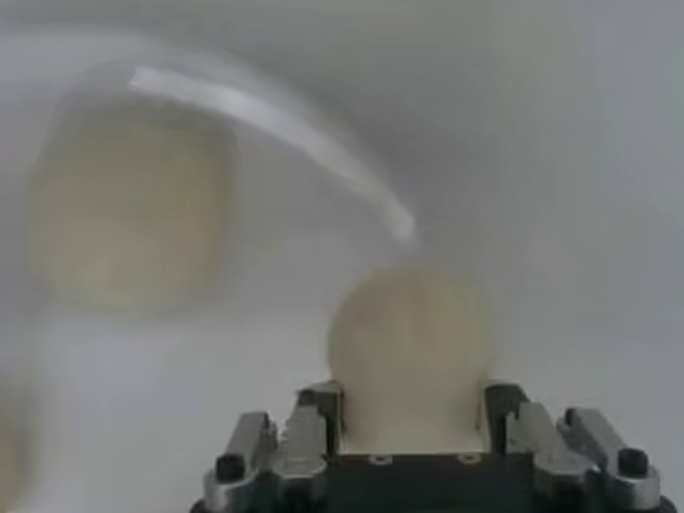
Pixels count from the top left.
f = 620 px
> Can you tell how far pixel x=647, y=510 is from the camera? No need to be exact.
In camera coordinates, pixel x=647, y=510 has a depth of 14cm.
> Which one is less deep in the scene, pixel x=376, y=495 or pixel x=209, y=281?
Between pixel x=376, y=495 and pixel x=209, y=281, the one that comes first in depth is pixel x=376, y=495.
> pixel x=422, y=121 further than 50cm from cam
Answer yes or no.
No
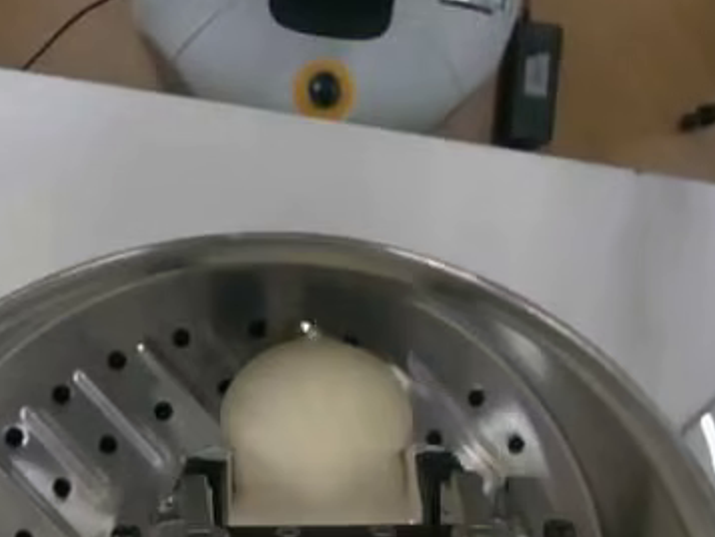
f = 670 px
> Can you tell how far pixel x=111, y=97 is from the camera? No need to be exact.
In camera coordinates, pixel x=111, y=97 has a depth of 38cm.
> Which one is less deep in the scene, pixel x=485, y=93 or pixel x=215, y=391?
Between pixel x=485, y=93 and pixel x=215, y=391, the one that comes first in depth is pixel x=215, y=391.
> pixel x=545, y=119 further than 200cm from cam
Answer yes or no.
No
